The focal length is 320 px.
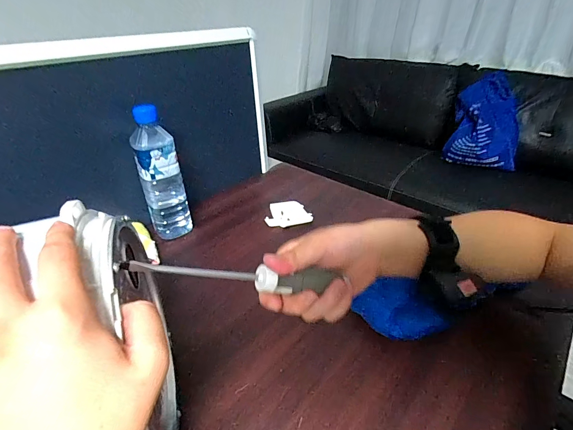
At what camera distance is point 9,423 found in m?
0.128

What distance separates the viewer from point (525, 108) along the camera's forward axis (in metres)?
1.464

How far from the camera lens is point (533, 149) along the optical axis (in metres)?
1.449

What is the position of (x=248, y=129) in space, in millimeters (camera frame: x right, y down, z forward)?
(-79, -180, 673)

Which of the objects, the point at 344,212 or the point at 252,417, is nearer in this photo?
the point at 252,417

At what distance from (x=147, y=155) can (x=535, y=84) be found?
1.775m

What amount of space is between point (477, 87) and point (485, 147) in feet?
0.910

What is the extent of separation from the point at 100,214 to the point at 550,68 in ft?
6.841

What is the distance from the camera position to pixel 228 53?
585mm

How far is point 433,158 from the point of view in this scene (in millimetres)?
1512

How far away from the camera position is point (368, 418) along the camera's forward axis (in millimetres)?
306

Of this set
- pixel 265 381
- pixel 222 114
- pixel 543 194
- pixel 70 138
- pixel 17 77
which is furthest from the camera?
pixel 543 194

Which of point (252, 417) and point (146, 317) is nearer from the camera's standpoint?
point (146, 317)

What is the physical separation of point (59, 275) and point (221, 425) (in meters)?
0.231

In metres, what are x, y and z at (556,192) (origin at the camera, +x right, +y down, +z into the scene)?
(1.197, -0.099, 1.417)

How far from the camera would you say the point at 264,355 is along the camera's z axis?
0.363 meters

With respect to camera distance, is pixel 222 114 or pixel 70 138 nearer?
pixel 70 138

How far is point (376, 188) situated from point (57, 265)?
1.449 metres

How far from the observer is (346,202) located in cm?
63.3

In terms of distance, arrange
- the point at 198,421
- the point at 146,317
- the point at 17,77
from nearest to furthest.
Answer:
1. the point at 146,317
2. the point at 198,421
3. the point at 17,77

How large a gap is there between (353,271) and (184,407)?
0.215 meters

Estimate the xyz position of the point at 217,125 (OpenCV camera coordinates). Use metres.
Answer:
(-0.135, -0.176, 0.625)

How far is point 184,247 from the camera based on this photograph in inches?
21.14
